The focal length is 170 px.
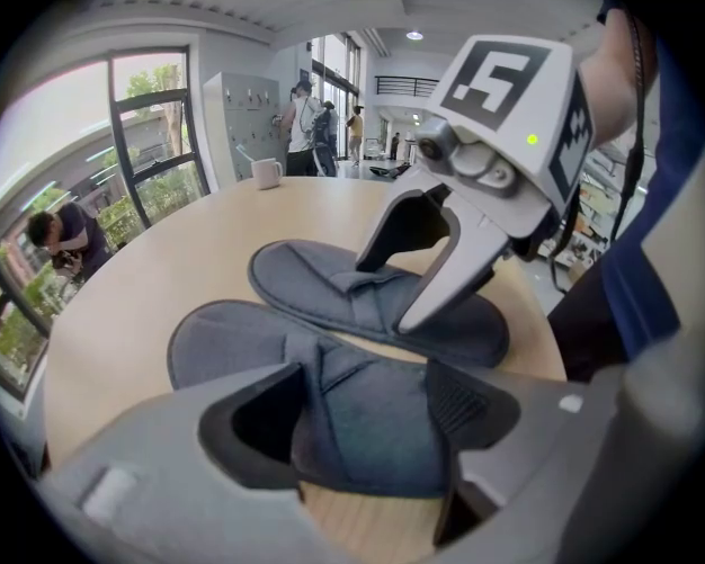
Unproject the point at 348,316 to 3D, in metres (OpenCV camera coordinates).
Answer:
(-0.003, 0.028, 0.132)

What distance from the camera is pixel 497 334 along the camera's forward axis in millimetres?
115

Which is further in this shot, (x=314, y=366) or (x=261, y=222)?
(x=261, y=222)

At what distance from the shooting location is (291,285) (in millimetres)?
146

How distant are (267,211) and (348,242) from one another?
0.221 m

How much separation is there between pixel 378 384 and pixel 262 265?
14.9 centimetres

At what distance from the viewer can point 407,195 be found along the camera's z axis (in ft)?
0.380

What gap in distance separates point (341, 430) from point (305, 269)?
0.419 feet

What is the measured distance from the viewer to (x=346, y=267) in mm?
161

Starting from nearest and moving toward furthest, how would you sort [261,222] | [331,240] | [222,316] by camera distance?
[222,316] → [331,240] → [261,222]

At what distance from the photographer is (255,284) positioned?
0.484ft

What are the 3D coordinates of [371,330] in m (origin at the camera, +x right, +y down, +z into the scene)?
(0.014, 0.037, 0.124)

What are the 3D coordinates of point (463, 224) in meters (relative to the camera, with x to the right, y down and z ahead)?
(0.063, -0.032, 0.082)

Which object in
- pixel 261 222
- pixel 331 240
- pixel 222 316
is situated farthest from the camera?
pixel 261 222

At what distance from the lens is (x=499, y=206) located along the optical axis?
0.064 metres

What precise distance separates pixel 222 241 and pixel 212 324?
0.631 ft

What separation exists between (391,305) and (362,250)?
5.6 cm

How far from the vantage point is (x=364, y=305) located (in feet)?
0.450

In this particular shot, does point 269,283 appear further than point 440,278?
Yes

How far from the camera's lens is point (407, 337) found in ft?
0.388

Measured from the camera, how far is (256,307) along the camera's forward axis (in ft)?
0.421

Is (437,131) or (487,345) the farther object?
(487,345)

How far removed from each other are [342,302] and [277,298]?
0.185ft
